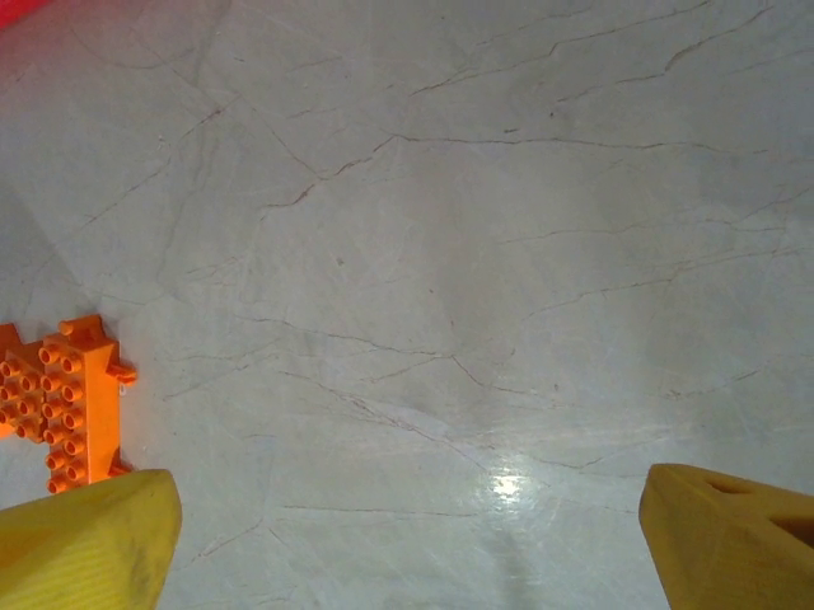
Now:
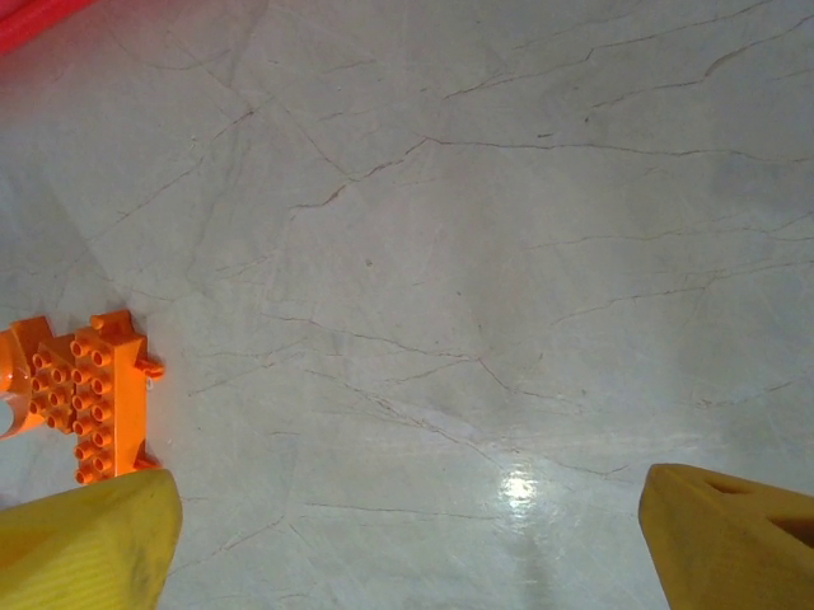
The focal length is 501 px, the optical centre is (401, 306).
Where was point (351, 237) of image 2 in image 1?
[322, 236]
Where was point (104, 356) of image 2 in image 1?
[74, 362]
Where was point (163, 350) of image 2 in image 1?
[135, 354]
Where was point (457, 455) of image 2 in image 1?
[433, 453]
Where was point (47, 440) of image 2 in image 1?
[18, 450]
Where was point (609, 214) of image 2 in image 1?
[577, 208]
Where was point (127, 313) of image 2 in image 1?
[98, 318]
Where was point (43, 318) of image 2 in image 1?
[11, 325]
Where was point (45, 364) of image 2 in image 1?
[13, 372]
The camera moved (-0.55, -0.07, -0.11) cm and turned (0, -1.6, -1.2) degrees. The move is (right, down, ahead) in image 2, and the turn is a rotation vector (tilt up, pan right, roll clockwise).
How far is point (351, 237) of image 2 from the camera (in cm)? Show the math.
Same point in image 1: (322, 236)
Lens distortion: small
Corrected for the turn = (322, 236) rotated by (0, 1.6, 1.2) degrees = (338, 235)
Parallax in x = 338 - 351 = -13 px
Pixels from centre = 338 - 401 = -63 px
Depth = (focal length · move right - pixels from centre · move ahead) / parallax = (501 · (-0.55) - (-63) · (-0.11)) / (-13) = (-275.55 - 6.93) / (-13) = -282.48 / (-13) = 21.7 cm
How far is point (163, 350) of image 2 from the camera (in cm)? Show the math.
Same point in image 1: (135, 354)
Lens distortion: small
Corrected for the turn = (135, 354) rotated by (0, 1.6, 1.2) degrees = (152, 348)
Parallax in x = 152 - 163 = -11 px
Pixels from centre = 152 - 401 = -249 px
Depth = (focal length · move right - pixels from centre · move ahead) / parallax = (501 · (-0.55) - (-249) · (-0.11)) / (-11) = (-275.55 - 27.39) / (-11) = -302.94 / (-11) = 27.5 cm
